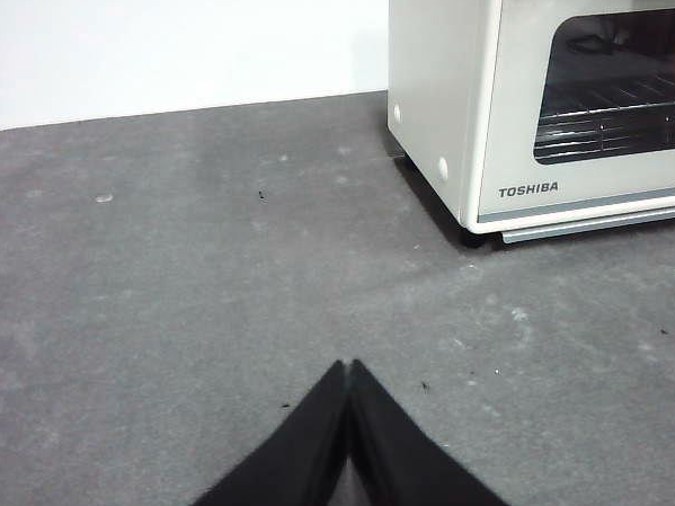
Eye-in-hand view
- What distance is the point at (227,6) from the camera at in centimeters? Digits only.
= 65.0
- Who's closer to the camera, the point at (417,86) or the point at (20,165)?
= point at (417,86)
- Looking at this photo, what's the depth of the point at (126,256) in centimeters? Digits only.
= 40.1
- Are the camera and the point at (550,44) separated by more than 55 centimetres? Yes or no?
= No.
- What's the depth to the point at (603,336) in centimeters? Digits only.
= 29.9
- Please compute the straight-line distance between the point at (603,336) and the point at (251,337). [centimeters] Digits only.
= 20.9
